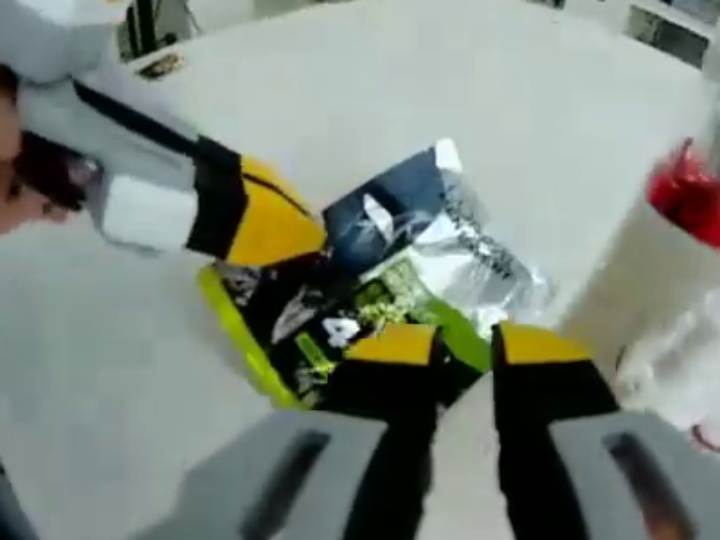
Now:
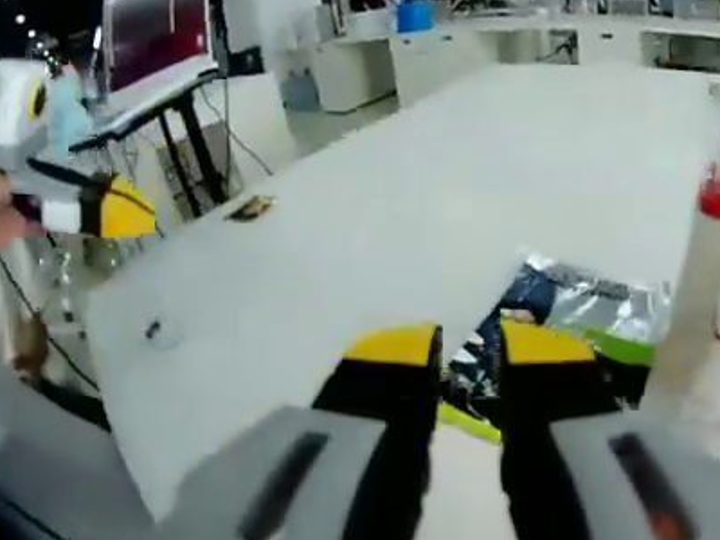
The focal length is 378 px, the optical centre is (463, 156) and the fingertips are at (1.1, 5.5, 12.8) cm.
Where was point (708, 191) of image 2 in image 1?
[670, 173]
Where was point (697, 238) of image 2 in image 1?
[634, 237]
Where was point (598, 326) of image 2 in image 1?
[464, 305]
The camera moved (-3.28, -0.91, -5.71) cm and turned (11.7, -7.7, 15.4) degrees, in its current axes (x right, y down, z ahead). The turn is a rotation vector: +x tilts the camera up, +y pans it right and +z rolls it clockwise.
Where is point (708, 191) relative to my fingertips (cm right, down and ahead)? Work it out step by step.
In image 1: (670, 173)
Lens distortion: too large to triangulate
Estimated depth: about 13.4 cm
Right of the camera: about 10.2 cm
Down from the camera: about 1.5 cm
Offset = (right, down, depth) - fingertips = (10.2, 1.5, 13.4) - (1.1, 5.5, 12.8) = (9.1, -4.0, 0.6) cm
Between the fingers? no
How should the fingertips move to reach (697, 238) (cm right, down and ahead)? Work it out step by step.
In image 1: (634, 237)
Lens distortion: too large to triangulate
Estimated depth: about 14.0 cm
Right of the camera: about 10.2 cm
Down from the camera: about 3.6 cm
Offset = (right, down, depth) - fingertips = (10.2, 3.6, 14.0) - (1.1, 5.5, 12.8) = (9.1, -1.9, 1.2) cm
Between the fingers? no
